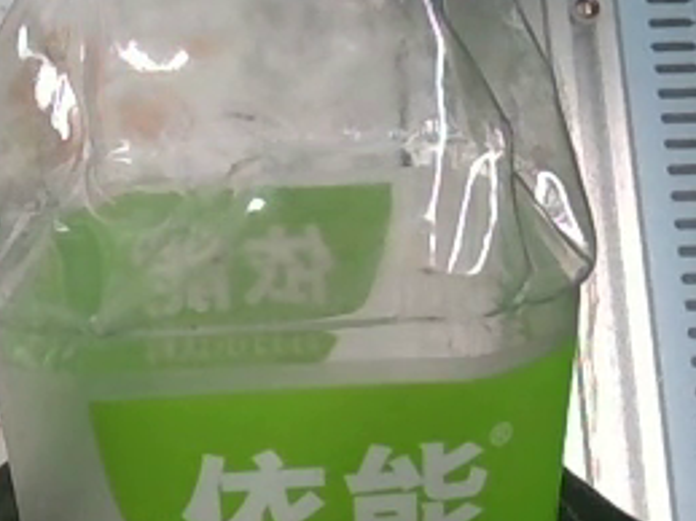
Looking at this photo, would you say point (399, 449) is nearer to the camera than point (597, 353)? Reply YES or NO.
Answer: YES
Can you measure point (323, 286) to point (597, 353)? Reply in plain English.
Answer: 0.332 m
Where along the depth axis is point (235, 441), counting from the camera? Reply in plain English.
Answer: Approximately 0.085 m.
How far is point (323, 286) from me, looking through this camera? Reply in plain English.
Answer: It's about 0.083 m away.
What's the spatial distance between point (235, 441) and point (90, 65)? Reply in plain English.
Answer: That's roughly 0.033 m.
the depth at point (466, 213)? Reply in plain English.
Answer: Somewhere near 0.086 m.
distance camera point (90, 65)
Reply in plain English.
Answer: It's 0.085 m away.
